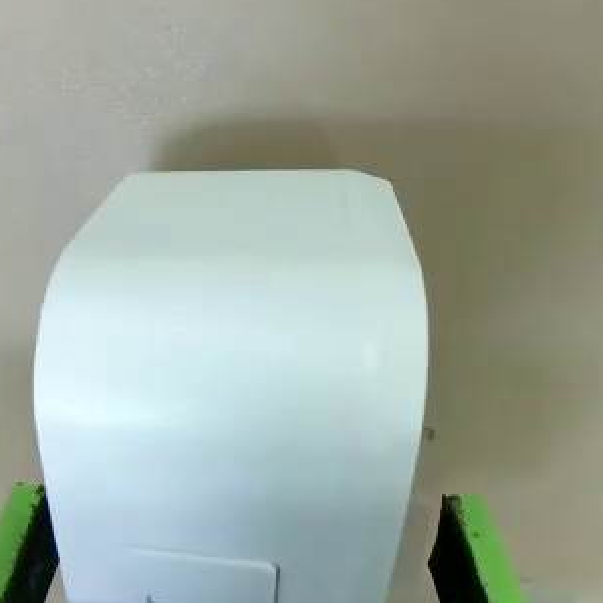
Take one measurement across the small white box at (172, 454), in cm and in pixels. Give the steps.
Actual span ≈ 5.1 cm
Opposite edges: (38, 454), (417, 454)
Span in pixels = 417 - 38 = 379 px
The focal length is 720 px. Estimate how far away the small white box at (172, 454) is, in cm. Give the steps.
Distance from the camera = focal length * actual span / span in pixels = 720 * 5.1 / 379 = 9.7 cm
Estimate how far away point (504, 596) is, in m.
0.108
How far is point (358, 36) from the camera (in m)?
0.128
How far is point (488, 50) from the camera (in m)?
0.127
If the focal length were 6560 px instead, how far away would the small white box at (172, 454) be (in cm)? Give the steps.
Distance from the camera = focal length * actual span / span in pixels = 6560 * 5.1 / 379 = 88.3 cm
